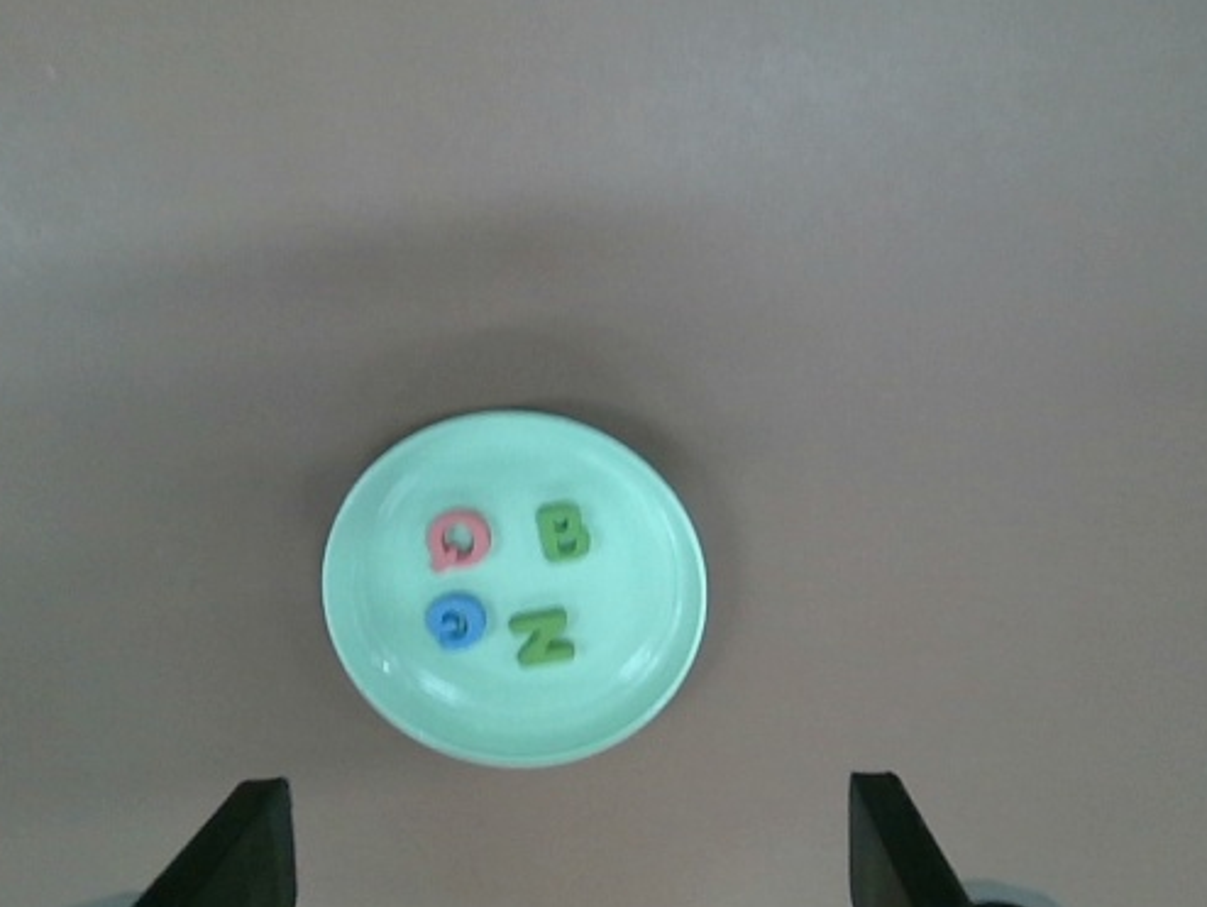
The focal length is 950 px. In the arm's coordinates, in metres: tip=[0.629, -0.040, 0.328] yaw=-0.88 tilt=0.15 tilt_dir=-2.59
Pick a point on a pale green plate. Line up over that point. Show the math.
Pale green plate: pixel (629, 521)
Spot straight below the gripper: (618, 395)
Offset right in the picture: about 0.003 m
Offset up in the picture: about -0.066 m
Picture right, in the arm's axes = (cos(yaw), sin(yaw)) = (cos(-0.88), sin(-0.88)) = (0.637, -0.771)
Picture up, in the arm's axes = (-sin(yaw), cos(yaw)) = (0.771, 0.637)
Move = offset right * picture right + offset up * picture up = 0.003 * (0.637, -0.771) + (-0.066) * (0.771, 0.637) = (-0.049, -0.044) m
Target = tip + move = (0.629, -0.040) + (-0.049, -0.044) = (0.580, -0.084) m
Distance to move = sqrt((-0.049)^2 + (-0.044)^2) = 0.066 m
Lined up to begin with (within 0.02 m)? 0.066 >= 0.02, so no
